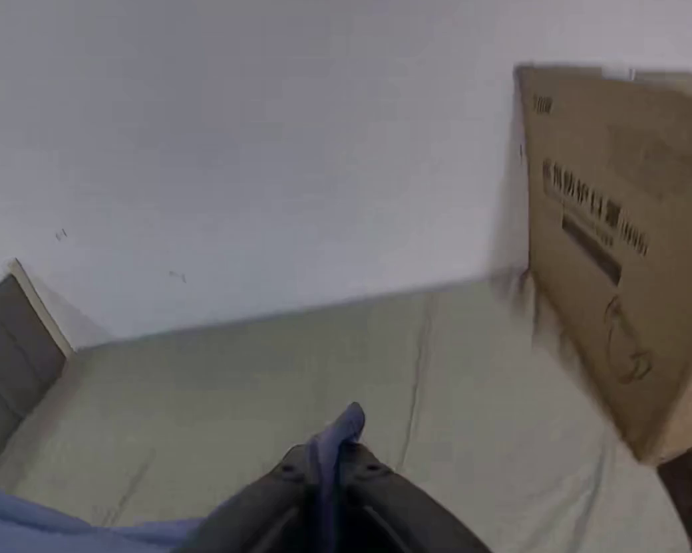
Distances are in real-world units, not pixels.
### How far do you reckon the point at 535,390 is from the point at 72,503?
93.4 cm

### The point at 637,348 is how far from the point at 539,377?
20.5 cm

### In this picture, how far from the camera is the point at 539,377?
62.2 cm

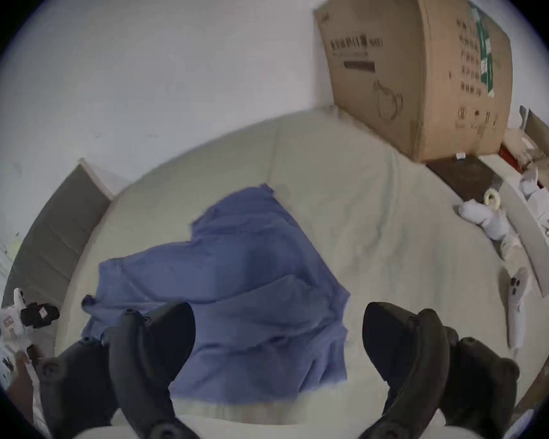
### How far do you reckon the point at 282,357 is from the point at 296,229?
18.8 cm

### The point at 149,220 is how far from the point at 387,254?
62.4 cm

### In this picture, how far from the camera is the point at 282,357?
18.1 cm

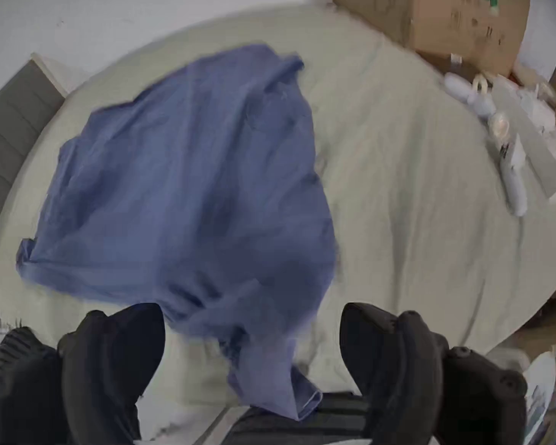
### How far do you reckon the point at 363,104 is from the point at 167,250?
33.9 cm

### The point at 236,260 is how far from the point at 258,126?
18.1 cm

### In this picture, how far from the camera is the point at 236,260?
21.0 cm

